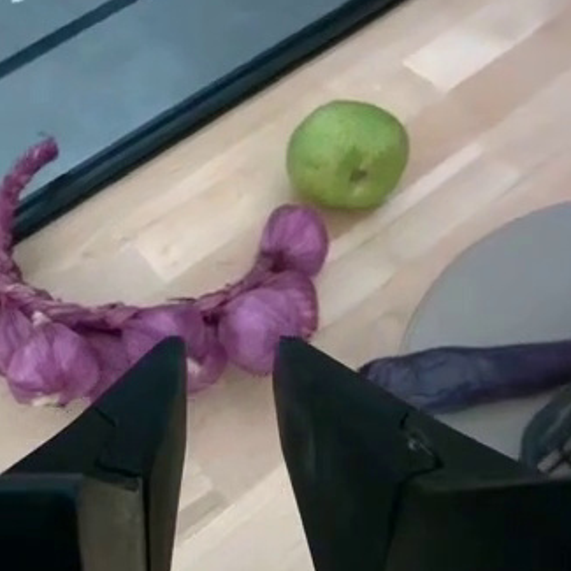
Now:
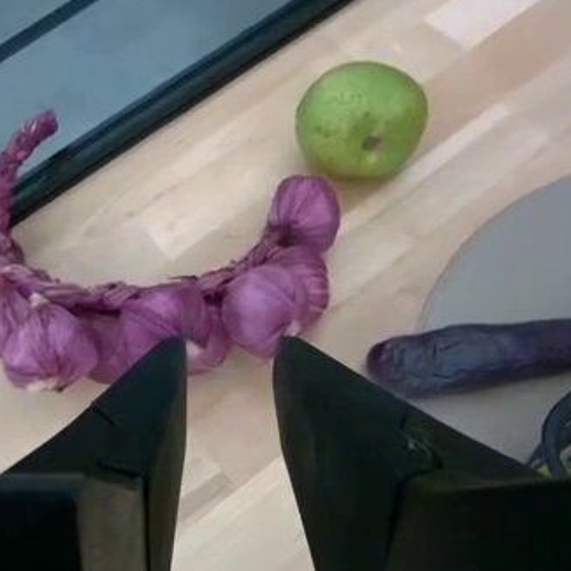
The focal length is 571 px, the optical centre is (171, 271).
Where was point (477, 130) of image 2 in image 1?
[453, 167]
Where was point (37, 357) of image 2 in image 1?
[43, 373]
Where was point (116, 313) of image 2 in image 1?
[118, 332]
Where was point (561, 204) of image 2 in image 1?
[531, 237]
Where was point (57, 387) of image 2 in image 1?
[59, 402]
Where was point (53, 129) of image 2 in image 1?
[54, 155]
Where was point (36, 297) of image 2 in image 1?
[38, 316]
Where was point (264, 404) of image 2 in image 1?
[259, 418]
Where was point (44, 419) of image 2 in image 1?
[43, 432]
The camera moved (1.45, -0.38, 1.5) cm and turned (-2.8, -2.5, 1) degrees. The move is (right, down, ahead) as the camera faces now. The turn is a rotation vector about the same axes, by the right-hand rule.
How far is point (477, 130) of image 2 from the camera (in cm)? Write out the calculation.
Match in image 1: (453, 167)
Lens distortion: small
Without the rotation = (453, 167) rotated by (2.8, 2.5, -1) degrees = (486, 130)
Shift in x = 486 - 477 = 9 px, too small to triangulate
Depth: about 40.4 cm
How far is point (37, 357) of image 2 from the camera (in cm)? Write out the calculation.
Match in image 1: (43, 373)
Lens distortion: small
Without the rotation = (43, 373) rotated by (2.8, 2.5, -1) degrees = (71, 346)
Shift in x = 71 - 37 = 34 px
Pixels from centre = 71 - 171 = -100 px
Depth = (focal length * move right - pixels from centre * move ahead) / shift = (571 * 1.45 - (-100) * 1.5) / 34 = (827.95 - (-150)) / 34 = 977.95 / 34 = 28.8 cm
